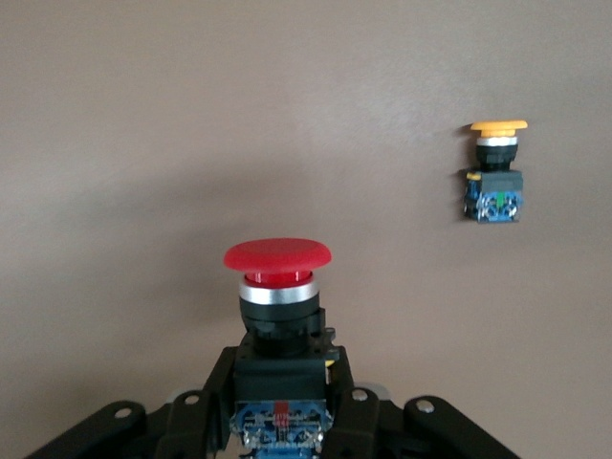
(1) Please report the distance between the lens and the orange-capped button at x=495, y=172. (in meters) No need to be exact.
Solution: 0.28 m
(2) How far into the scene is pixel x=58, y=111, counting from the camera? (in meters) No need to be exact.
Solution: 0.29 m
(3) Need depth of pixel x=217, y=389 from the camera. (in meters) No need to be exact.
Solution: 0.12 m
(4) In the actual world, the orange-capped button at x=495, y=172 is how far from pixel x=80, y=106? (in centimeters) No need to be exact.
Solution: 33 cm
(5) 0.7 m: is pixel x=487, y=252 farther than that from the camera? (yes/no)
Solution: No
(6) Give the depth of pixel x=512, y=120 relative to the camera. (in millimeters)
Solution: 273 mm
